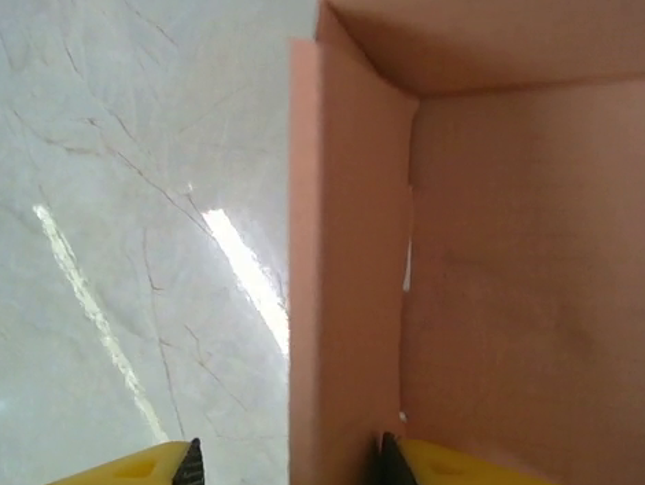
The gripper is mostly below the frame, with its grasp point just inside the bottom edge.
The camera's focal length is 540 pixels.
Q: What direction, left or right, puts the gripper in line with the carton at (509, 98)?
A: Right
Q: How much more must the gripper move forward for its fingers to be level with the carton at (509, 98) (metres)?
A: 0.034 m
